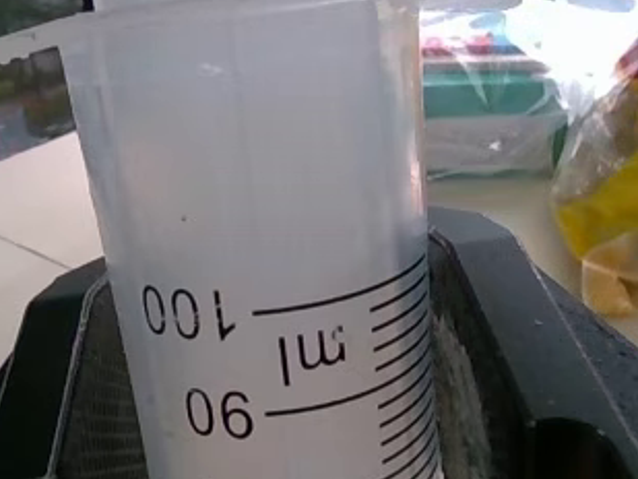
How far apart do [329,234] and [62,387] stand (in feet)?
0.09

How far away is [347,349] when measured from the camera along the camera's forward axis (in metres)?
0.08

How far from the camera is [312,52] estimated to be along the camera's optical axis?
0.07 metres

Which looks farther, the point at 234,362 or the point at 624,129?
the point at 624,129

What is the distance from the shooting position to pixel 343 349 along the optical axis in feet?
0.25

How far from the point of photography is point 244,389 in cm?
7.7

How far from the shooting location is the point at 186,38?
0.225 ft

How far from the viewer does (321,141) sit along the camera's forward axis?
73mm

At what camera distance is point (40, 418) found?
0.220 ft

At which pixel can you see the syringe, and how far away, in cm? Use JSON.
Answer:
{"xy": [254, 354], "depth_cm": 7.6}

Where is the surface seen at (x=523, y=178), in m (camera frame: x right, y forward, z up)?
(0.122, 0.522, 0.037)

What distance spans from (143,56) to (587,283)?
37.4 centimetres

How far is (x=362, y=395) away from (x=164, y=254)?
0.075ft

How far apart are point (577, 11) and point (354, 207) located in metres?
0.45

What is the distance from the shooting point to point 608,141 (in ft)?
1.39

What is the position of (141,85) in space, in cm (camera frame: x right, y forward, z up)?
(-1.6, 7.1, 1.4)

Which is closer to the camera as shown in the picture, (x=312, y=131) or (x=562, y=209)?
(x=312, y=131)
